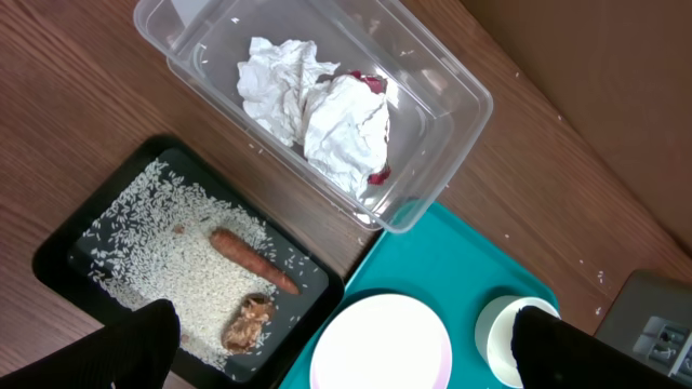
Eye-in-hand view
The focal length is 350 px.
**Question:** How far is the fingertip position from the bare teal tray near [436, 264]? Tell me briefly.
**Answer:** Around 40.0 centimeters to the bare teal tray near [436, 264].

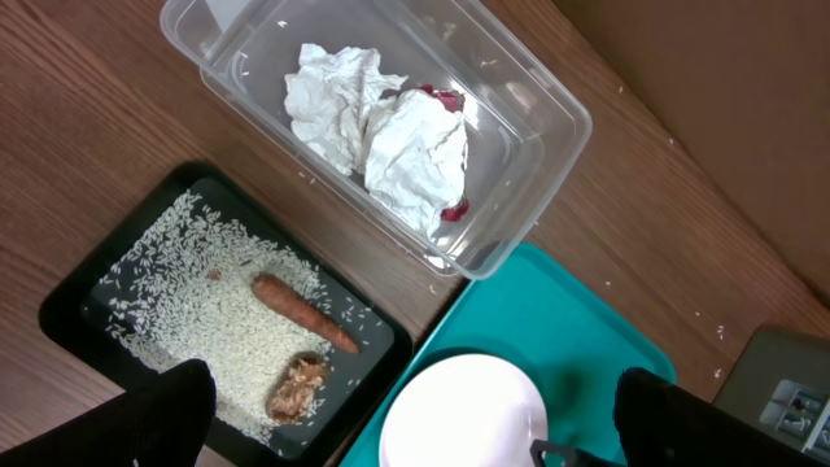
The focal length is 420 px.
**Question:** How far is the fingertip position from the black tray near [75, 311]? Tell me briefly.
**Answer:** Around 40.1 centimeters to the black tray near [75, 311].

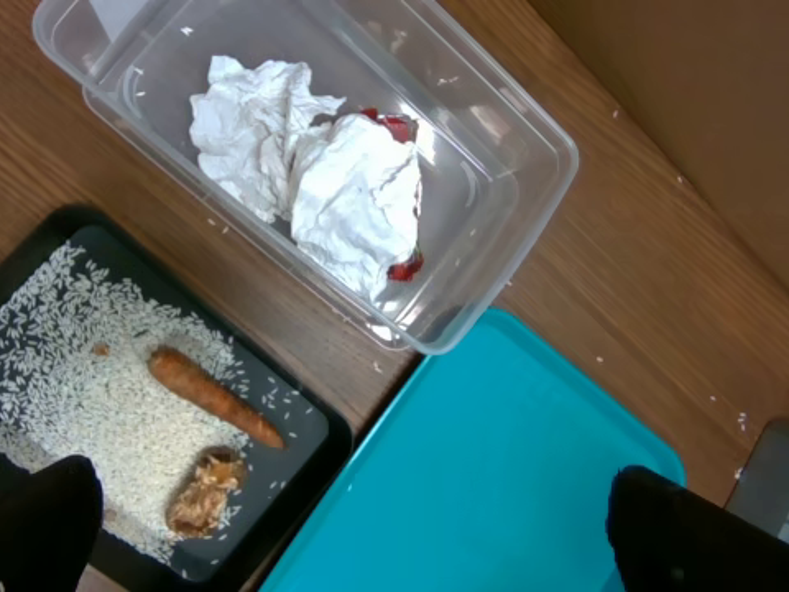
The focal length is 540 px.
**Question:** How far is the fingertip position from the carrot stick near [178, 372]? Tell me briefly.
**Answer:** Around 31.6 centimeters to the carrot stick near [178, 372].

